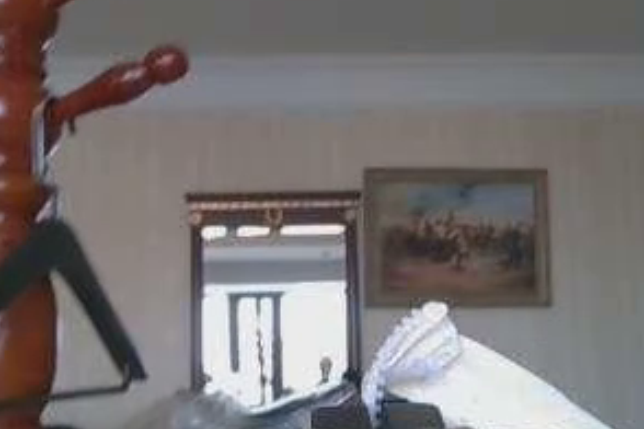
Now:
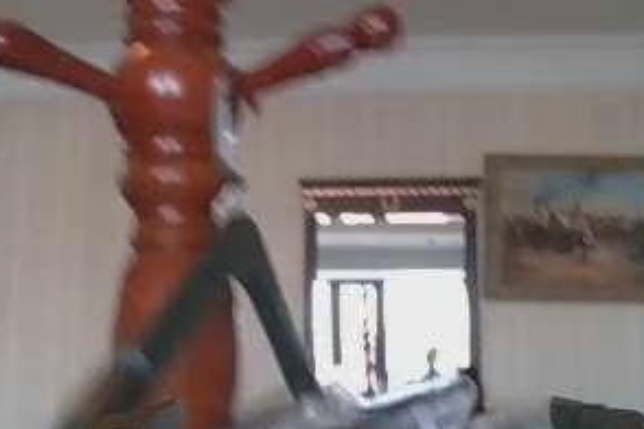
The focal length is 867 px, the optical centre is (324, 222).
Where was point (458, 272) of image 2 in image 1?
[342, 282]
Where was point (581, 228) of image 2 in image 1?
[455, 237]
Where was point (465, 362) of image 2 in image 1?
[345, 366]
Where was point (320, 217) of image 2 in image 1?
[214, 231]
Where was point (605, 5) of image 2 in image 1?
[473, 27]
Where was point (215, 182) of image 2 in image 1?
[35, 191]
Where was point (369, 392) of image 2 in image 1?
[261, 400]
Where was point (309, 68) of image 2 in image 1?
[114, 96]
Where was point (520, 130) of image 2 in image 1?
[397, 144]
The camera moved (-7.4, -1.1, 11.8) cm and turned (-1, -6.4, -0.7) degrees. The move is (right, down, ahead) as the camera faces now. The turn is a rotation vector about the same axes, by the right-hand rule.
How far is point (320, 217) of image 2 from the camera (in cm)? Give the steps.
Match in image 1: (214, 231)
Lens distortion: small
With the camera's turn undone = (214, 231) rotated by (1, 6.4, 0.7) degrees = (311, 215)
Shift in x = 311 - 320 = -9 px, too small to triangulate
Depth by eye: about 361.4 cm
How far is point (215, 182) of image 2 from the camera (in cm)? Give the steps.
Match in image 1: (35, 191)
Lens distortion: small
With the camera's turn undone = (35, 191) rotated by (1, 6.4, 0.7) degrees = (139, 174)
Shift in x = 139 - 215 = -76 px
Pixels from centre = 139 - 324 = -185 px
Depth = (focal length * move right - pixels from centre * move ahead) / shift = (867 * (-7.4) - (-185) * 11.8) / (-76) = (-6415.8 - (-2183)) / (-76) = -4232.8 / (-76) = 55.7 cm
